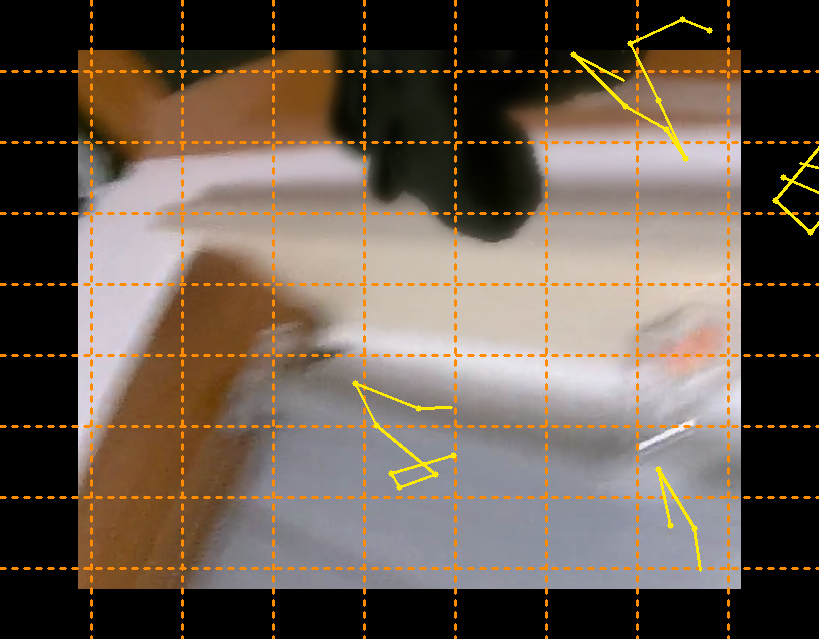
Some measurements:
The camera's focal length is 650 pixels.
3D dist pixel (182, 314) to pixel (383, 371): 16.7 cm
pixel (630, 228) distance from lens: 29.0 cm
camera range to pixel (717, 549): 29.5 cm
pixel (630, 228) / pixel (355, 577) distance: 27.8 cm
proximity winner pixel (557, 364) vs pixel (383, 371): pixel (557, 364)
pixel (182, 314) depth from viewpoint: 50.9 cm
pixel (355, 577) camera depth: 40.9 cm
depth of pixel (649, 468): 30.7 cm
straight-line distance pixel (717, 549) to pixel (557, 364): 17.4 cm
